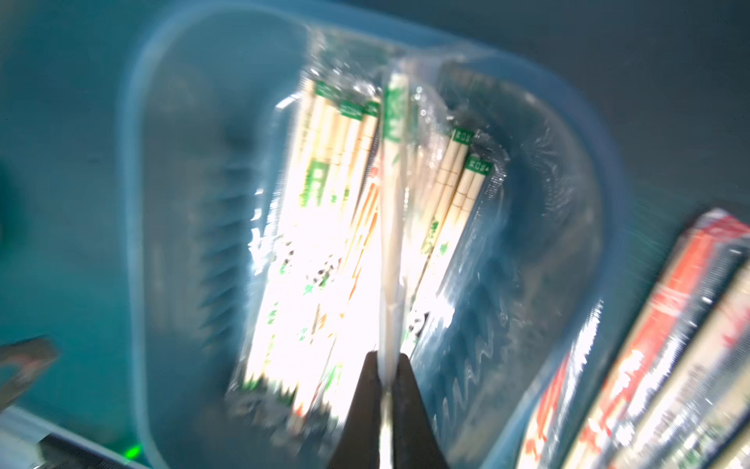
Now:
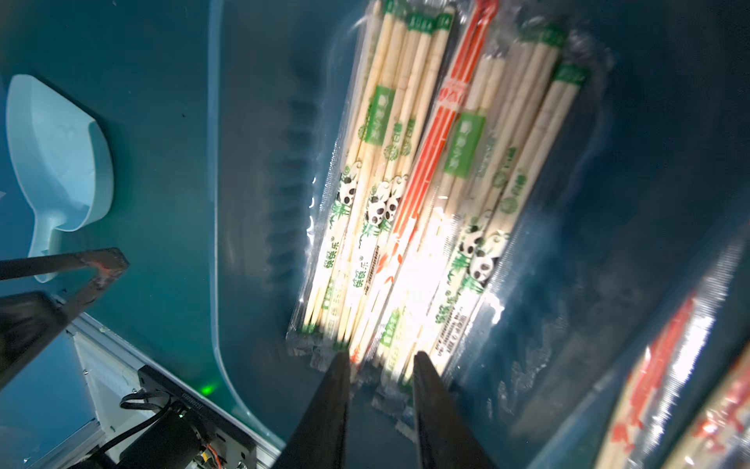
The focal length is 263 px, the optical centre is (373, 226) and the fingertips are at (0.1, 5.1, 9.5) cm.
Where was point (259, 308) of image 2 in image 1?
[194, 371]
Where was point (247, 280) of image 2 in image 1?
[179, 345]
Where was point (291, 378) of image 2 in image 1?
[234, 438]
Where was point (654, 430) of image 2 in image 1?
[554, 441]
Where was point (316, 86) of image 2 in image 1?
[250, 151]
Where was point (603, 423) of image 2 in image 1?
[518, 440]
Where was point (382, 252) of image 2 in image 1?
[324, 309]
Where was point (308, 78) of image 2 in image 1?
[240, 146]
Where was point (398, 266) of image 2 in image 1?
[340, 322]
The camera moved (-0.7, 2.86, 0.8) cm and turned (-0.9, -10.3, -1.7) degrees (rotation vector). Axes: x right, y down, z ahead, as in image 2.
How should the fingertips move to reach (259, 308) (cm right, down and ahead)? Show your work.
In image 1: (194, 371)
Lens distortion: small
Corrected for the turn = (194, 371) rotated by (0.9, 10.3, 1.7) degrees = (254, 348)
Shift in y = 348 - 308 = 40 px
Pixels from centre = 348 - 226 = 122 px
Depth = (focal length × move down - pixels from centre × move ahead) / shift = (263 × 2.86 - 122 × 0.8) / 40 = (752.18 - 97.6) / 40 = 654.58 / 40 = 16.4 cm
Right of the camera ≈ -7.1 cm
Down from the camera ≈ 4.8 cm
From the fingertips = (right, down, depth) - fingertips = (-7.1, 4.8, 16.4) - (0.1, 5.1, 9.5) = (-7.2, -0.3, 6.9) cm
If I closed now, would that point be between the fingertips? no
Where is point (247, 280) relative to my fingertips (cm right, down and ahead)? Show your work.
In image 1: (179, 345)
Lens distortion: small, but non-square pixels can throw off triangulation
Depth ≈ 15.2 cm
Right of the camera ≈ -7.3 cm
Down from the camera ≈ 2.9 cm
From the fingertips = (right, down, depth) - fingertips = (-7.3, 2.9, 15.2) - (0.1, 5.1, 9.5) = (-7.4, -2.2, 5.7) cm
If I closed now, would that point be between the fingertips? no
